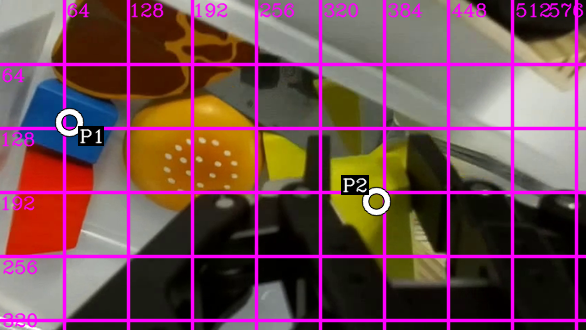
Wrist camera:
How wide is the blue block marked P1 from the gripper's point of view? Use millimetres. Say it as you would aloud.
Thirty-six millimetres.
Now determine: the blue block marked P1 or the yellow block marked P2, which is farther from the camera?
The blue block.
